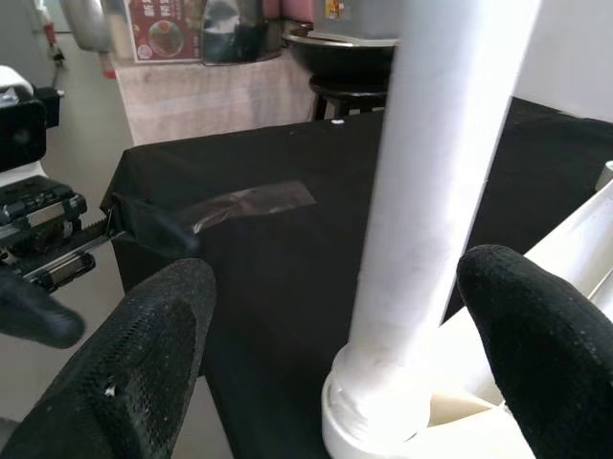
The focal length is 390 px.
How much distance separates the camera from the surface at (111, 333)?
6.6 cm
Measure how far the surface at (124, 373) and the surface at (311, 42) are from each other.
91.5 cm
the depth at the surface at (311, 42)?
86.6 cm
Estimate the camera's range to the surface at (40, 285).
20.3 cm
